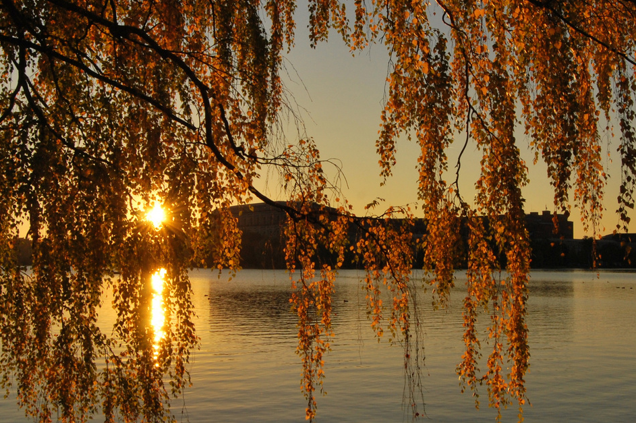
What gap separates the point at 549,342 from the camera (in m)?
29.1

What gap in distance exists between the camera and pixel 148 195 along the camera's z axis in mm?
5900

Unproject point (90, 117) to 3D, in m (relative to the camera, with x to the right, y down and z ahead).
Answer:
(-1.91, -0.79, 6.40)

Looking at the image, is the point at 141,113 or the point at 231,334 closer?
the point at 141,113

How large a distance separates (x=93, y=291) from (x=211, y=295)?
57771mm

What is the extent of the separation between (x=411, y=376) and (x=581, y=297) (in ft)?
178

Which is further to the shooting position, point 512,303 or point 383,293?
point 383,293

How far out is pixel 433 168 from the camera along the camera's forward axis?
4.93 m

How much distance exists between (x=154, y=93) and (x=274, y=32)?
1.14 m

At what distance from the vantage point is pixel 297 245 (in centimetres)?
606

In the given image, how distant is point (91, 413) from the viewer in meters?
6.66

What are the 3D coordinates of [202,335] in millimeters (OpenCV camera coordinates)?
(-4897, 5276, 32388)

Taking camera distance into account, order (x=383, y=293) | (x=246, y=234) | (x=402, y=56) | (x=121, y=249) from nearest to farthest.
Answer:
1. (x=402, y=56)
2. (x=121, y=249)
3. (x=246, y=234)
4. (x=383, y=293)

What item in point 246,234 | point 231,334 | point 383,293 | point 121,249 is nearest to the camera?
point 121,249

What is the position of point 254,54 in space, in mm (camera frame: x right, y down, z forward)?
(-534, -1329, 6361)

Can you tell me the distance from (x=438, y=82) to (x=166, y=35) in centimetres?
255

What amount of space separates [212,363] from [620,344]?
1549cm

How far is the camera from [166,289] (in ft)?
19.9

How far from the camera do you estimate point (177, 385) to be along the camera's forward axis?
6.46 metres

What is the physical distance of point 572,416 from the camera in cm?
1628

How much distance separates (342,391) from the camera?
19028 mm

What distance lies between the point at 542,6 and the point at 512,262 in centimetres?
171

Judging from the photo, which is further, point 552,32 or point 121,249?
point 121,249
